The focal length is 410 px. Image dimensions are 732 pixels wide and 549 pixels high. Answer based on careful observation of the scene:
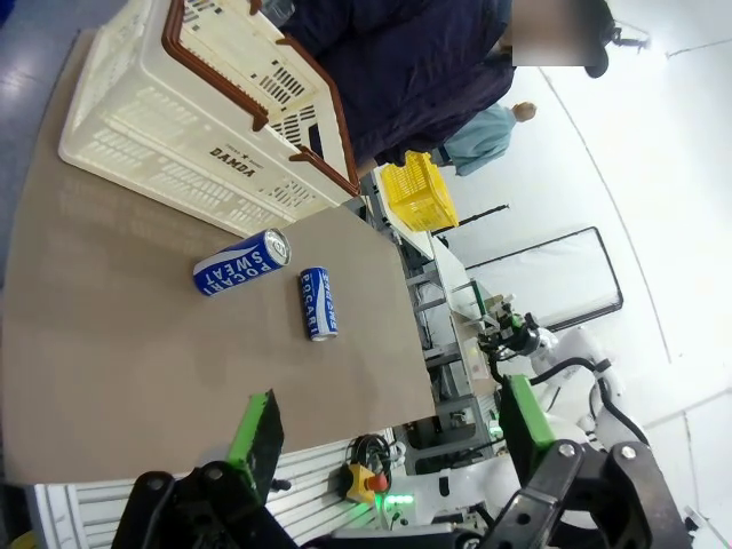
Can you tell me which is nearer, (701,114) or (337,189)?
(337,189)

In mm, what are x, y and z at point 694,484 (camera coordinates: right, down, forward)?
(3438, 2138, 2982)

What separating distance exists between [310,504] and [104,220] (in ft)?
2.276

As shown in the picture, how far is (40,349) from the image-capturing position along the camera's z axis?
0.302 meters

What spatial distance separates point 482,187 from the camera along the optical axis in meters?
4.808

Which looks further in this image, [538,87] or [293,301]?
[538,87]

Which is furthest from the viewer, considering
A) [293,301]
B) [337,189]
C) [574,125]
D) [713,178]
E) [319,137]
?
[574,125]

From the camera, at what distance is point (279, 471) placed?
0.750 metres

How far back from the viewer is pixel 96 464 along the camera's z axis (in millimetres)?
315

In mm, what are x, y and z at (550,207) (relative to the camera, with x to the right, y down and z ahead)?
(2089, -848, 4387)

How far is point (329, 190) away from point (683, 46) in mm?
5897

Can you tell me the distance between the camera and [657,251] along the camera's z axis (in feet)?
12.178

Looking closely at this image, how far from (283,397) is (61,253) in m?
0.399

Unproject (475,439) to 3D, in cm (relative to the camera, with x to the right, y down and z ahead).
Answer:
(71.3, 105.9, 257.1)

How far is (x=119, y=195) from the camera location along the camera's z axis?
44.7 centimetres

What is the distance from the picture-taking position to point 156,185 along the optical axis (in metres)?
0.471

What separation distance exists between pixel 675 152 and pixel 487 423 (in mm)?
3833

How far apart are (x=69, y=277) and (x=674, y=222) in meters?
4.974

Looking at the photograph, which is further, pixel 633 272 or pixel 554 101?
pixel 554 101

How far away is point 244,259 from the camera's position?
0.497m

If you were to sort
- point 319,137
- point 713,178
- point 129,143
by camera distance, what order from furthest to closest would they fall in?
point 713,178, point 319,137, point 129,143

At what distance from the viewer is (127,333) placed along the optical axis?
1.340 ft

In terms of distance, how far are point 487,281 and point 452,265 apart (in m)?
1.253
